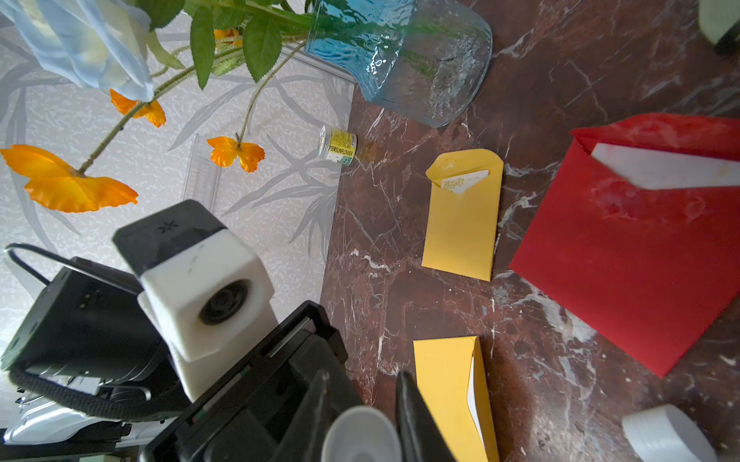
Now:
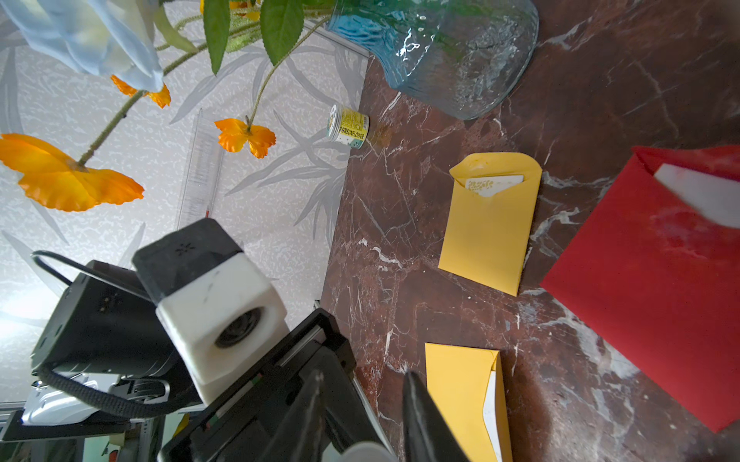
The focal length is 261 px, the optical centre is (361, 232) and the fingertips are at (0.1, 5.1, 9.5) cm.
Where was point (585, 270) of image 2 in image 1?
[544, 247]
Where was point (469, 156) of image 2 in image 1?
[440, 156]
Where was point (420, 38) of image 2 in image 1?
[386, 54]
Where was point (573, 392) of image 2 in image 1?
[544, 363]
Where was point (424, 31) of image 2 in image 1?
[389, 48]
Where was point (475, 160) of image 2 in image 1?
[445, 159]
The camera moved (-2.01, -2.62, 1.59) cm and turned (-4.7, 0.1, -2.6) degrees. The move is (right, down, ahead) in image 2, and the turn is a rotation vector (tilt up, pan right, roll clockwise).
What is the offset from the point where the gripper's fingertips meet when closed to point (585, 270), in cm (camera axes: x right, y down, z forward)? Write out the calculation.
In image 1: (544, 247)
Lens distortion: small
Without the rotation = (544, 247) rotated by (4.7, -0.1, 2.6) degrees = (542, 234)
Disparity in x = 542 - 585 = -43 px
Pixels from centre = 542 - 361 = 181 px
Depth = (focal length * move right - pixels from centre * move ahead) / disparity = (261 * (-2.01) - 181 * 1.59) / (-43) = (-524.61 - 287.79) / (-43) = -812.4 / (-43) = 18.9 cm
Right of the camera: about 16.3 cm
Down from the camera: about 2.6 cm
Offset = (right, down, depth) - fingertips = (16.3, 2.6, 18.9) - (0.1, 5.1, 9.5) = (16.2, -2.5, 9.4) cm
Would the fingertips close on that exact spot? no
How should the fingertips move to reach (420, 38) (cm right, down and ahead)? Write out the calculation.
In image 1: (386, 54)
Lens distortion: small
Without the rotation = (386, 54) rotated by (4.7, -0.1, 2.6) degrees = (396, 22)
Disparity in x = 396 - 420 = -24 px
Pixels from centre = 396 - 361 = 35 px
Depth = (focal length * move right - pixels from centre * move ahead) / disparity = (261 * (-2.01) - 35 * 1.59) / (-24) = (-524.61 - 55.65) / (-24) = -580.26 / (-24) = 24.2 cm
Right of the camera: about 5.5 cm
Down from the camera: about -16.8 cm
Offset = (right, down, depth) - fingertips = (5.5, -16.8, 24.2) - (0.1, 5.1, 9.5) = (5.4, -21.9, 14.7) cm
Would the fingertips close on that exact spot? no
